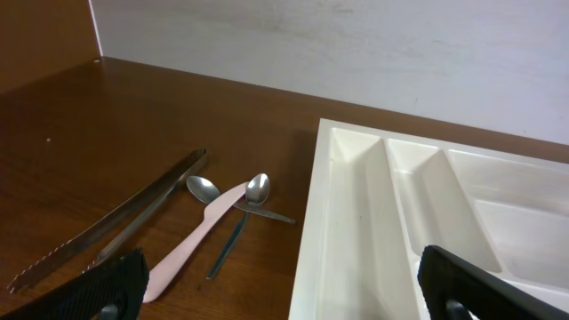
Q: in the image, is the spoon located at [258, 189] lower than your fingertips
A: no
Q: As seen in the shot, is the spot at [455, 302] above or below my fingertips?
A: below
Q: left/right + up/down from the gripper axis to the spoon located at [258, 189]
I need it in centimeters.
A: 3.1 cm to the left / 10.3 cm down
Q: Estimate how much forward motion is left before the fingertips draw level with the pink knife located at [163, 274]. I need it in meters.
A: 0.109 m
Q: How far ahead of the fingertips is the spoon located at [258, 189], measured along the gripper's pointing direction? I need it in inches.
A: 8.3 in
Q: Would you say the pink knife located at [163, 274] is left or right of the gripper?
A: left
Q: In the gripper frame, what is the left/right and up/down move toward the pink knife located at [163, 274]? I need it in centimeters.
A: 10.6 cm to the left / 12.6 cm down
